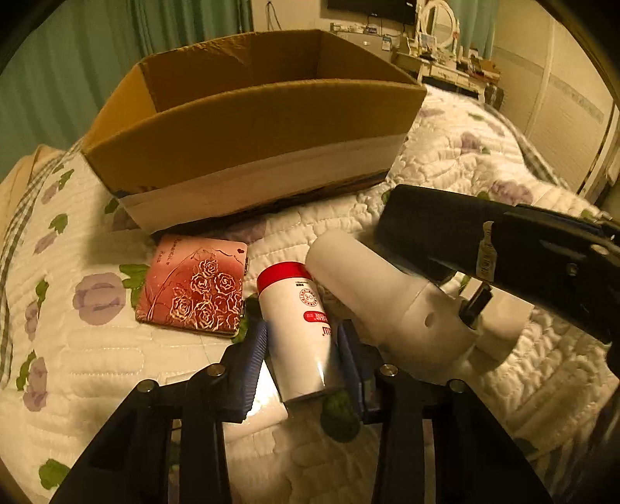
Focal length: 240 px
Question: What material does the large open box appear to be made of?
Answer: The large open box appears to be made of cardboard.

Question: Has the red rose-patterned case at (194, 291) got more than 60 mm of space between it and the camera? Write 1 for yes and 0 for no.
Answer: 1

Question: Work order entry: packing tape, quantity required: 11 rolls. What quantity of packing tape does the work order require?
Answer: The work order requires 11 rolls of packing tape.

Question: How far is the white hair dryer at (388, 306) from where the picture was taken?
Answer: 96 mm.

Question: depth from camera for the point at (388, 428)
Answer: Estimated at 53 mm.

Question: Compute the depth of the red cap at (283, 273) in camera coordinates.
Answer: 130 mm or so.

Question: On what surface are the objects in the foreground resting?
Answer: The objects are resting on a quilted white cover with a floral pattern.

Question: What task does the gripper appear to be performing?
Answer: Grasping a white bottle

